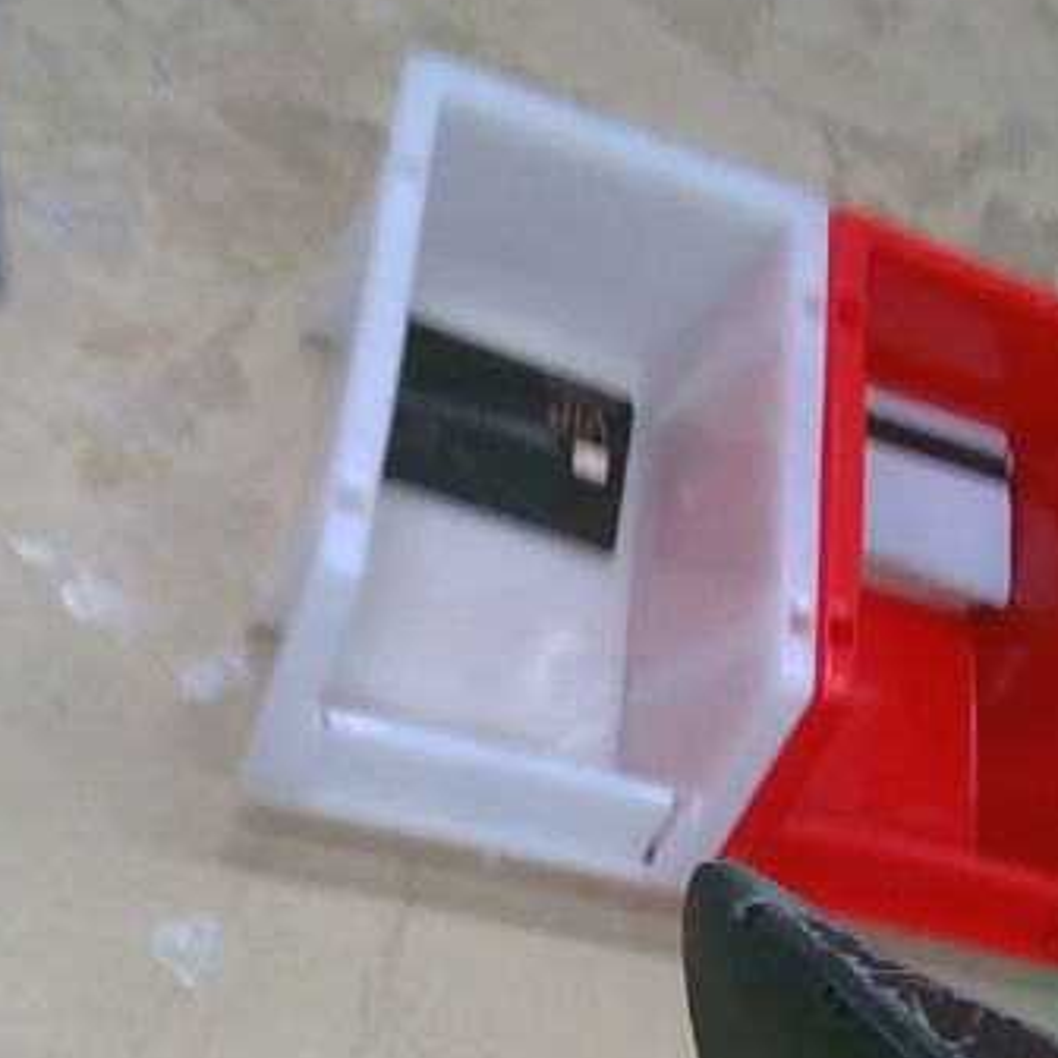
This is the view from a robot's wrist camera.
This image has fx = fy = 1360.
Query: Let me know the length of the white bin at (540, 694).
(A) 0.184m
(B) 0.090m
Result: A
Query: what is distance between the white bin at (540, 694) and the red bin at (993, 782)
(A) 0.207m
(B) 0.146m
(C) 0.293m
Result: B
